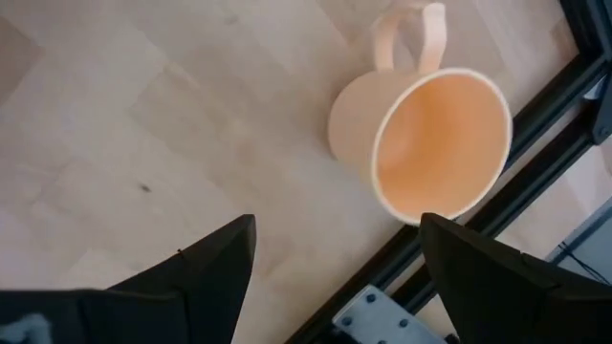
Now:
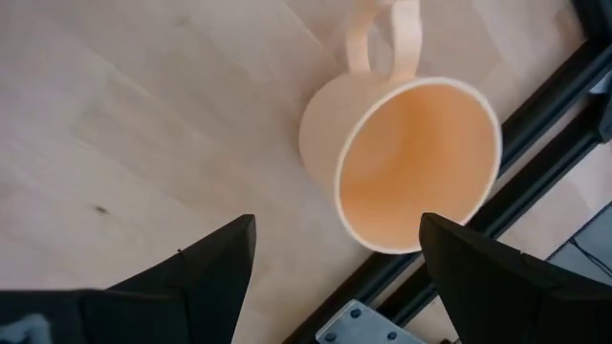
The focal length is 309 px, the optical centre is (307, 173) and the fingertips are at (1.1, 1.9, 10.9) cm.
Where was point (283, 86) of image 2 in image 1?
[315, 81]
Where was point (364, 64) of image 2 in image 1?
[389, 63]
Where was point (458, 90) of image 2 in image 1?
[477, 80]
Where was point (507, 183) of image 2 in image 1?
[510, 181]
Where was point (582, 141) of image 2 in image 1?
[578, 142]
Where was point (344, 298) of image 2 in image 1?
[362, 282]
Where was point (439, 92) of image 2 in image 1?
[460, 81]
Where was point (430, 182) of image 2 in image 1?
[446, 169]
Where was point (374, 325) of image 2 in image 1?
[387, 311]
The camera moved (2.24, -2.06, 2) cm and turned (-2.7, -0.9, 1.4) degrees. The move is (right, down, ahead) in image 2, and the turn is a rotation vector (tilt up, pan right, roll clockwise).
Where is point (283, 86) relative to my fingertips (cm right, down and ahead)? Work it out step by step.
Same point in image 1: (315, 81)
Lens distortion: small
Corrected for the turn = (315, 81) rotated by (2.7, 0.9, -1.4) degrees = (318, 65)
Shift in x = 318 - 283 = 35 px
Pixels from centre = 318 - 307 = 11 px
Depth = (focal length * move right - pixels from centre * move ahead) / shift = (309 * 2.24 - 11 * 2) / 35 = (692.16 - 22) / 35 = 670.16 / 35 = 19.1 cm
Right of the camera = (x - centre x) * depth / focal length = (283 - 307) * 19.1 / 309 = -1.5 cm
Down from the camera = (y - centre y) * depth / focal length = (86 - 173) * 19.1 / 309 = -5.4 cm
From the fingertips = (right, down, depth) - fingertips = (-1.5, -5.4, 19.1) - (1.1, 1.9, 10.9) = (-2.6, -7.3, 8.2) cm
Between the fingers? no
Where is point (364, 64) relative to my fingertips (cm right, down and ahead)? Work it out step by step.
Same point in image 1: (389, 63)
Lens distortion: small
Corrected for the turn = (389, 63) rotated by (2.7, 0.9, -1.4) degrees = (393, 44)
Shift in x = 393 - 364 = 29 px
Pixels from centre = 393 - 307 = 86 px
Depth = (focal length * move right - pixels from centre * move ahead) / shift = (309 * 2.24 - 86 * 2) / 29 = (692.16 - 172) / 29 = 520.16 / 29 = 17.9 cm
Right of the camera = (x - centre x) * depth / focal length = (364 - 307) * 17.9 / 309 = 3.3 cm
Down from the camera = (y - centre y) * depth / focal length = (64 - 173) * 17.9 / 309 = -6.3 cm
From the fingertips = (right, down, depth) - fingertips = (3.3, -6.3, 17.9) - (1.1, 1.9, 10.9) = (2.2, -8.2, 7.0) cm
Between the fingers? no
